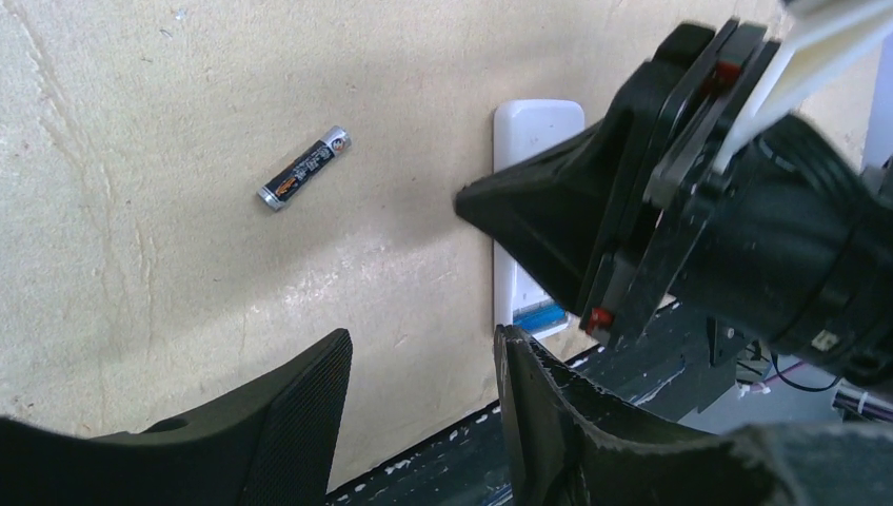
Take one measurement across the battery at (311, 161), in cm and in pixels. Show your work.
Actual size ≈ 4.1 cm
Endpoints: (267, 202), (344, 131)
Apparent size = sqrt((344 - 267)^2 + (202 - 131)^2) = 105 px
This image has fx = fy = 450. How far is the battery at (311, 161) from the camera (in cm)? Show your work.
Depth = focal length * actual size / apparent size = 450 * 4.1 / 105 = 17.6 cm
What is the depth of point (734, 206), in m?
0.124
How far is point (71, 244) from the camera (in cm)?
14.9
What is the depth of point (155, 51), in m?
0.150
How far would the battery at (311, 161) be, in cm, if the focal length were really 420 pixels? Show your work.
Depth = focal length * actual size / apparent size = 420 * 4.1 / 105 = 16.4 cm
